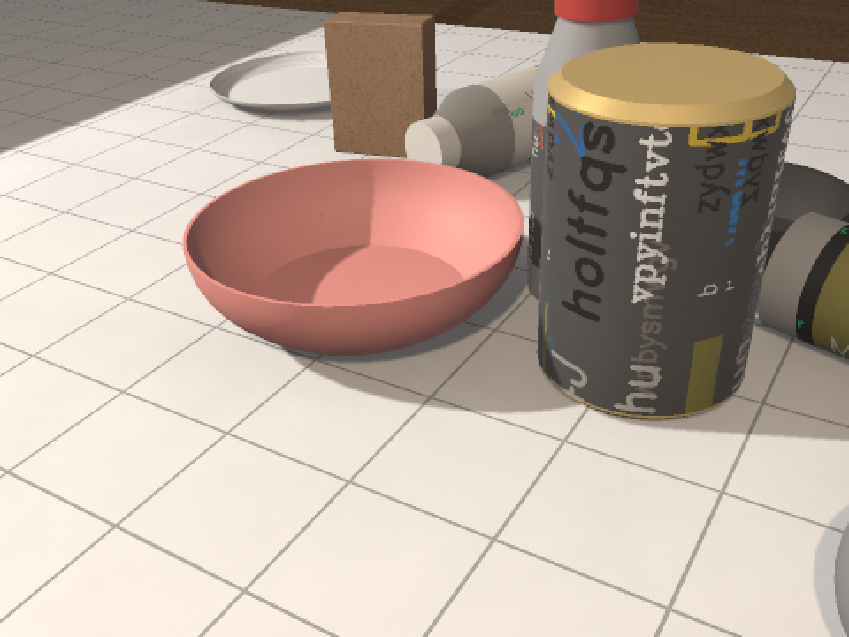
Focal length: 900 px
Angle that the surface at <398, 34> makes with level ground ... 89°
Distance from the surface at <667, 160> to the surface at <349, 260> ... 0.180 m
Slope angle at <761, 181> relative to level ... 90°
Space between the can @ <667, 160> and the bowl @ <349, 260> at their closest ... 0.012 m
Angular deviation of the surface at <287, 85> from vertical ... 90°
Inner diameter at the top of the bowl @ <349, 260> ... 0.132 m
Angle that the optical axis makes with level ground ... 31°
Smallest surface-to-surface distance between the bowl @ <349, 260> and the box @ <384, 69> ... 0.100 m
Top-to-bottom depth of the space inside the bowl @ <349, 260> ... 0.034 m
